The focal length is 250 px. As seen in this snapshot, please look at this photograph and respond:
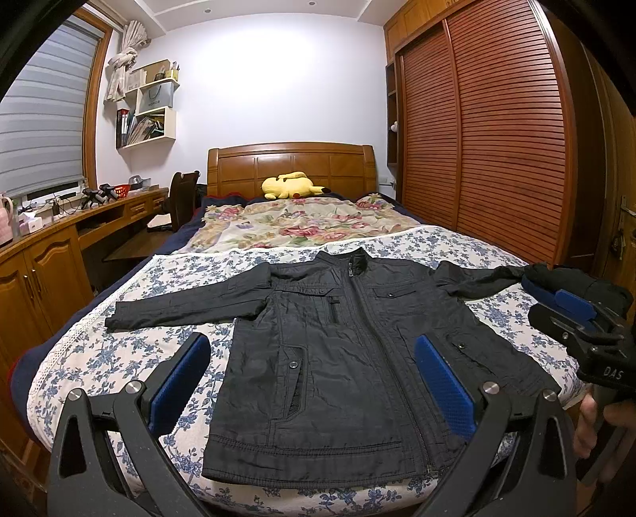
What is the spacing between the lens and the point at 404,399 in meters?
0.289

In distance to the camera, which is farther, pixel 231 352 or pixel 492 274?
pixel 492 274

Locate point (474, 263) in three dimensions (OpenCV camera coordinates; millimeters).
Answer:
(550, -20, 696)

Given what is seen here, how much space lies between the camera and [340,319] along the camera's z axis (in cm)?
49.5

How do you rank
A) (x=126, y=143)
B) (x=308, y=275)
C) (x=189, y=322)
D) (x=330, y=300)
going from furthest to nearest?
1. (x=126, y=143)
2. (x=308, y=275)
3. (x=330, y=300)
4. (x=189, y=322)

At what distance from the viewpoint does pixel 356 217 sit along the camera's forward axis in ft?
4.606

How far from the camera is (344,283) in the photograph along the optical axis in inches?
25.22

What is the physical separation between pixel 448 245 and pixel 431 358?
886 mm

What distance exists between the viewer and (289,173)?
6.220 ft

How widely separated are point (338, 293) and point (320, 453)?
0.406m

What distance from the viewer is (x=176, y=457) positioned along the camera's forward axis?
0.633 ft

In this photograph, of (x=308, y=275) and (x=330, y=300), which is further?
(x=308, y=275)

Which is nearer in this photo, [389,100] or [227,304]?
[227,304]

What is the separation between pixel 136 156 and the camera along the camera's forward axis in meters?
1.669

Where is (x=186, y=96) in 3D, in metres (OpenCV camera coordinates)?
(-1.109, -1.529, 1.557)

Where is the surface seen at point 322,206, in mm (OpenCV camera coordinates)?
(72, -429, 1642)

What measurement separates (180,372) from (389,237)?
0.992 meters

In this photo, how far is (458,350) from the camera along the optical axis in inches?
14.50

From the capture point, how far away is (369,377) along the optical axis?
339 mm

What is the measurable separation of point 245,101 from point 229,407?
7.218ft

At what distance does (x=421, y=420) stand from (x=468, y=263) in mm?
636

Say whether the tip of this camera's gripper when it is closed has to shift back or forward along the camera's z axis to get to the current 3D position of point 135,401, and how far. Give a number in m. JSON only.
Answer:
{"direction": "back", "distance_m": 0.074}

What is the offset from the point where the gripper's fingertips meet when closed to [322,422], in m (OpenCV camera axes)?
(0.014, 0.152, 0.126)

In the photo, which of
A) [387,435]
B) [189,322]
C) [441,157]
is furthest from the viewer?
[441,157]

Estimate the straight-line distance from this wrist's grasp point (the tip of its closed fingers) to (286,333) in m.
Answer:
0.332

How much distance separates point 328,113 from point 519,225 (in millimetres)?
1770

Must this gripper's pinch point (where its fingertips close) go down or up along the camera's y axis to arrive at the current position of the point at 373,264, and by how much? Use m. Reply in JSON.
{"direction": "up", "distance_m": 0.048}
